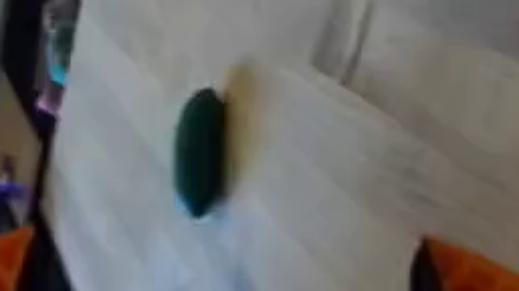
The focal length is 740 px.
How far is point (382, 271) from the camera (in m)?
0.36
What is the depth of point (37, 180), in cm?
153.8
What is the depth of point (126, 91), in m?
0.72
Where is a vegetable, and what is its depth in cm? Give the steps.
Position in the image: (200, 152)
Endpoints: (199, 89), (199, 215)
Size in pixels = 215 − 89 = 126 px
Physical size ≈ 8.9 cm
Distance = focal length × physical size ÷ size in pixels = 740 × 8.9 ÷ 126 = 52.3 cm
